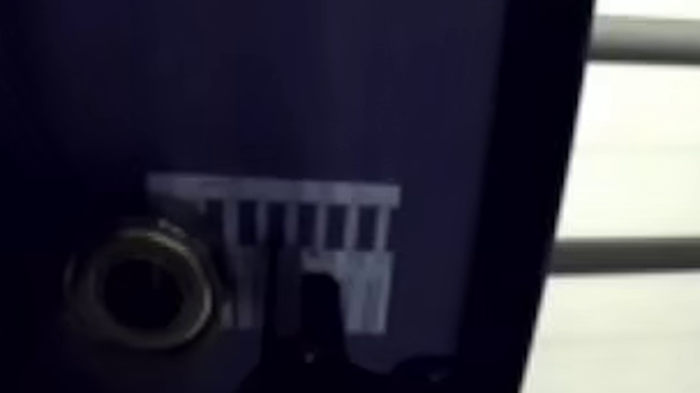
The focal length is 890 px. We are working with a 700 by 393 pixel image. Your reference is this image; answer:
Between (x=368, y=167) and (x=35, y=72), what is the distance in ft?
0.221

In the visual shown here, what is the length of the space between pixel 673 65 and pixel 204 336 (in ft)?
0.365

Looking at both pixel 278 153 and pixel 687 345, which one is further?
pixel 687 345

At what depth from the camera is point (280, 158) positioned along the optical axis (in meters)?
0.172

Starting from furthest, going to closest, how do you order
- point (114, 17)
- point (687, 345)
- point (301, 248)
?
1. point (687, 345)
2. point (301, 248)
3. point (114, 17)

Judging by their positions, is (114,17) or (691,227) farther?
(691,227)

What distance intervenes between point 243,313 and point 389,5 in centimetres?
7.1

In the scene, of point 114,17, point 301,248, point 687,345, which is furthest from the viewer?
point 687,345

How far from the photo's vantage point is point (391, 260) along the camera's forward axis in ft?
0.599

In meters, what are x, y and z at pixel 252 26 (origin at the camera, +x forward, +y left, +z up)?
(0.161, 0.018, 0.031)

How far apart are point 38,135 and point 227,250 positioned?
45mm

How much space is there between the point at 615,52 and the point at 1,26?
0.122 meters

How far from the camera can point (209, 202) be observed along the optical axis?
0.577 feet

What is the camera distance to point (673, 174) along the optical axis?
0.184 m

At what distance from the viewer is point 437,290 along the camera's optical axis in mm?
186

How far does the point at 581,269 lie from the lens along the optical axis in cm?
19.6

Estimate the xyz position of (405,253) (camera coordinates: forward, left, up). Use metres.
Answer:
(0.182, -0.011, -0.012)

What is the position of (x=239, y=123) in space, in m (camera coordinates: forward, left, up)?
(0.169, 0.021, 0.014)

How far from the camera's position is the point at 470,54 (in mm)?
164

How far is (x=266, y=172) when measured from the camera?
0.569ft

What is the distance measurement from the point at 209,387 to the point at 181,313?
2.7cm

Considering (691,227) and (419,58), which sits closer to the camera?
(419,58)

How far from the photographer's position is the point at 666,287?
0.198 m
